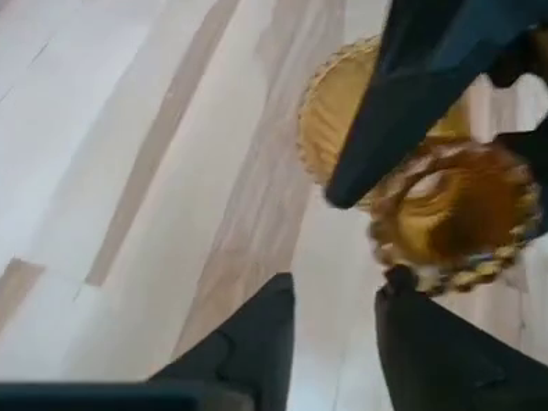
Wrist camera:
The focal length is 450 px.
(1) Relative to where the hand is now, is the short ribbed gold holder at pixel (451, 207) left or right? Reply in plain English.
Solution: That's right.
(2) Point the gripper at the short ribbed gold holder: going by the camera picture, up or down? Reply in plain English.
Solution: In the picture, up.
